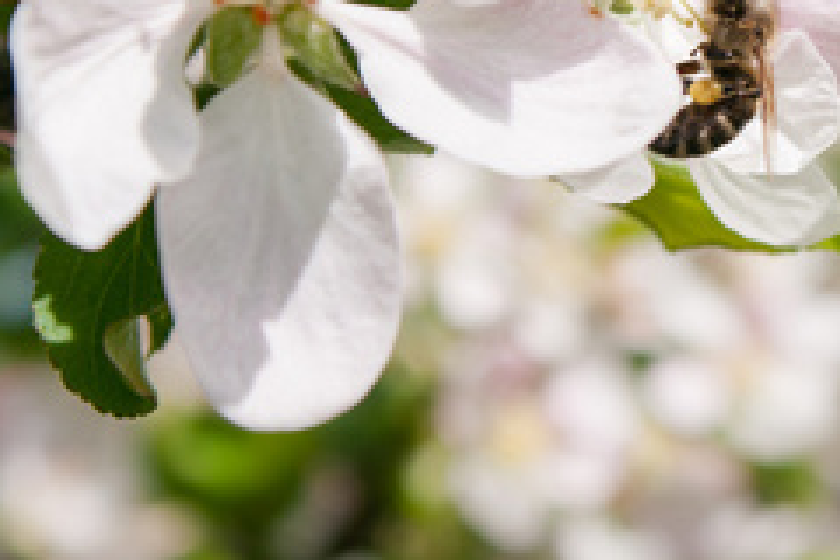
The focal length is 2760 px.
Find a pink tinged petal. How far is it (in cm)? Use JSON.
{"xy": [281, 257], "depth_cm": 17.1}
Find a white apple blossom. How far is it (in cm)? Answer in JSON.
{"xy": [292, 145], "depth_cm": 17.4}
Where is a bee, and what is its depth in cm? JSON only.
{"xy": [726, 61], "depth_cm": 20.2}
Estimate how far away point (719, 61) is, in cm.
20.2
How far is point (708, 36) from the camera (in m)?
0.20
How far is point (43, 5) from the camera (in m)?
0.16
